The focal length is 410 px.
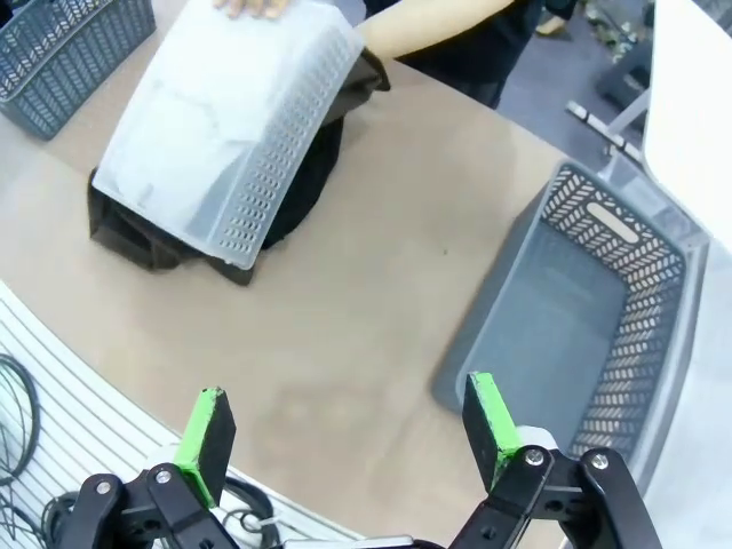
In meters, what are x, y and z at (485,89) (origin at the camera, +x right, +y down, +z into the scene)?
(0.234, -0.370, 0.728)

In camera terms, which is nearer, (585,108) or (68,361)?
(68,361)

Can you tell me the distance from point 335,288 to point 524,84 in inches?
70.67

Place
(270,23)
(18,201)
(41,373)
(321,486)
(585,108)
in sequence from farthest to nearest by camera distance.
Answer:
(585,108) → (41,373) → (18,201) → (321,486) → (270,23)

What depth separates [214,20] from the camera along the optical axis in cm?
34.6

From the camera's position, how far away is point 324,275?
481mm

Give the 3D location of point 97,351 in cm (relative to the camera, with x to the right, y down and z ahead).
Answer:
(-32.0, 8.5, 42.3)

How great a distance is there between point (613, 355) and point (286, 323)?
0.421m

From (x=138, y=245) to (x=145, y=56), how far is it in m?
0.359

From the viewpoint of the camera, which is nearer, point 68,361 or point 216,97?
point 216,97

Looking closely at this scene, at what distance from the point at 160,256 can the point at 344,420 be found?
10.93 inches

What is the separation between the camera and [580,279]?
1.684 ft

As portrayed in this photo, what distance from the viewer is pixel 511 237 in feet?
1.577

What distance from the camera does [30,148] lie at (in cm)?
48.1

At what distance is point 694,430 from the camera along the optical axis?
638 millimetres

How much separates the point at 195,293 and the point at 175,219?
4.71 inches

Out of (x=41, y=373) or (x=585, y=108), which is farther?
(x=585, y=108)

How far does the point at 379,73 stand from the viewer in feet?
1.576

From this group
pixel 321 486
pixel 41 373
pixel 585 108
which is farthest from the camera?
pixel 585 108

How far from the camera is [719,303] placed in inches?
27.81

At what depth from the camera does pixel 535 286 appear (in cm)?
50.2

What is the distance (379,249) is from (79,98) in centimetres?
52.4

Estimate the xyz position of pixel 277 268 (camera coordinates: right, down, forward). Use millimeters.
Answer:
(-102, -15, 477)
